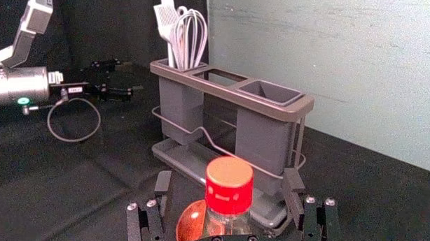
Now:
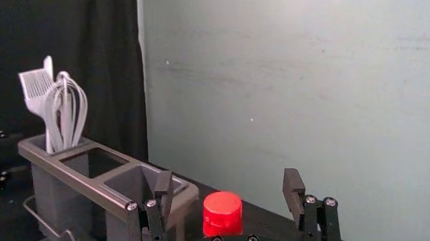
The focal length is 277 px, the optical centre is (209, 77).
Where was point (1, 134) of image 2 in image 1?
[117, 61]
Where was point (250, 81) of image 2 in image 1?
[316, 28]
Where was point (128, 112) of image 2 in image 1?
hidden
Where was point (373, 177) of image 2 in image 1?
out of view
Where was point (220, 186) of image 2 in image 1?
hidden
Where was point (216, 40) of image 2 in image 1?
out of view
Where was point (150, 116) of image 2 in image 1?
[211, 61]
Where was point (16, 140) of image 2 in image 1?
[128, 67]
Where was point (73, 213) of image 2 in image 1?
[192, 120]
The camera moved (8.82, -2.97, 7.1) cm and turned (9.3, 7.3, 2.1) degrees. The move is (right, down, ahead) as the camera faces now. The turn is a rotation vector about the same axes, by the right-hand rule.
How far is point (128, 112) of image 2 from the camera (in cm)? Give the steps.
Same point in image 1: hidden, so can't triangulate
Depth by eye: about 96.9 cm
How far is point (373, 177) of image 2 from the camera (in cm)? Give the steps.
Same point in image 1: out of view, so can't triangulate
Depth by eye: about 62.2 cm
